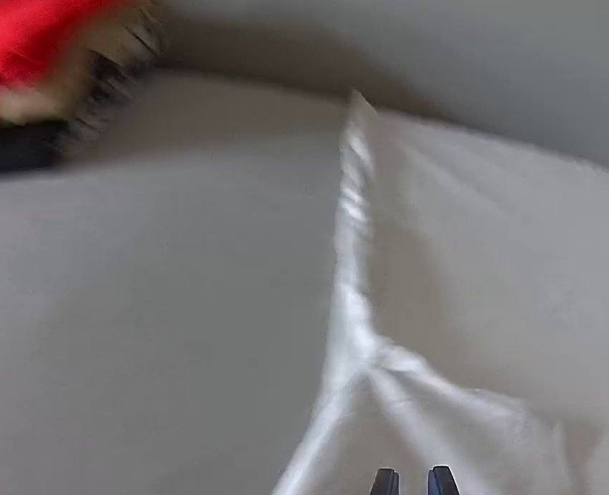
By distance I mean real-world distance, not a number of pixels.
- point (254, 25) / point (456, 51) distance: 21.0 centimeters
- measured distance point (249, 21) to point (575, 10): 33.1 centimeters
- depth at point (456, 51): 48.6 centimeters
- range to point (249, 21): 53.3 centimeters
- farther object (point (254, 25) | point (19, 194)): point (254, 25)
- closer one (point (471, 247), point (575, 10)): point (471, 247)
